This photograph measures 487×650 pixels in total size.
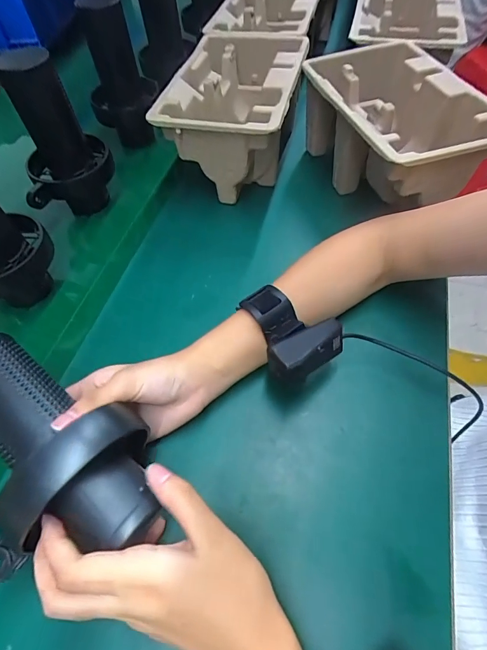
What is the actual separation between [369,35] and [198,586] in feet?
1.977

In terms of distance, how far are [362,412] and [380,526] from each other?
8.7 cm

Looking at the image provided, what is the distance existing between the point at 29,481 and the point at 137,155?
495 millimetres

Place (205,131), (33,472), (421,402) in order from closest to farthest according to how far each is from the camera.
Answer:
1. (33,472)
2. (421,402)
3. (205,131)

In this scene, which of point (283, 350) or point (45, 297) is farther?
point (45, 297)

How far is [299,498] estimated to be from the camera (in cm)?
28.8

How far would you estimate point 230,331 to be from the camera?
1.021ft

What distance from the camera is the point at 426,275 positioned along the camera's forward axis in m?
0.335

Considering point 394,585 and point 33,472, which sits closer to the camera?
point 33,472

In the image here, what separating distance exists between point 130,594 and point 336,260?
0.293 m

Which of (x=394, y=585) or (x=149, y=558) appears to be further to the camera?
(x=394, y=585)

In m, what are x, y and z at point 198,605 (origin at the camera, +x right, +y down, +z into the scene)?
(-0.024, 0.146, 0.191)

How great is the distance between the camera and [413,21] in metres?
0.592

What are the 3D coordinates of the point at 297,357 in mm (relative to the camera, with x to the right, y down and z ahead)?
(42, 25, 284)

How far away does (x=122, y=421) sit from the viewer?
0.246 metres

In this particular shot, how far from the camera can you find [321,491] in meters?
0.290

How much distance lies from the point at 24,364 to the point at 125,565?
15.1 centimetres

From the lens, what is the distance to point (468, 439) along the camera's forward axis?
370mm

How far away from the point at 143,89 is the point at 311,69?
24.4cm

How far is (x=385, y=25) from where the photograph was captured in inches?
21.16

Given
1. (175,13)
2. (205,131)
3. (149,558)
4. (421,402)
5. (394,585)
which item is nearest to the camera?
(149,558)

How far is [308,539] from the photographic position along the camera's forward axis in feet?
0.906

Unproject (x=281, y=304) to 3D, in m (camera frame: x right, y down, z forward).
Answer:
(0.033, -0.017, 0.313)
